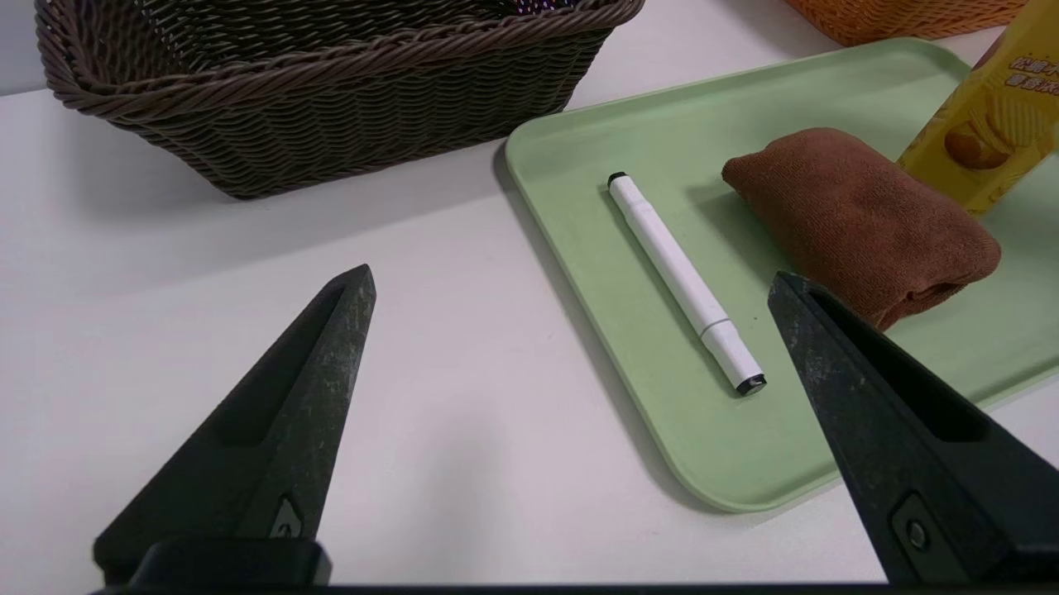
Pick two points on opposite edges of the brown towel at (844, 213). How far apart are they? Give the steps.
True size ≈ 12.6 cm
Edges: (758, 152), (956, 293)
Apparent size = √((956 − 758)² + (293 − 152)²) = 243 px
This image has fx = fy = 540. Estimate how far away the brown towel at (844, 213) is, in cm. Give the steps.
Depth = focal length × true size / apparent size = 540 × 12.6 / 243 = 28.0 cm
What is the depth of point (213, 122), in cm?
25.2
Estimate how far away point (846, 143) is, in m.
0.292
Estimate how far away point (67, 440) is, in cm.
24.1
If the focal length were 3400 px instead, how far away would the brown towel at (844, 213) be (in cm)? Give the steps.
Depth = focal length × true size / apparent size = 3400 × 12.6 / 243 = 176.3 cm
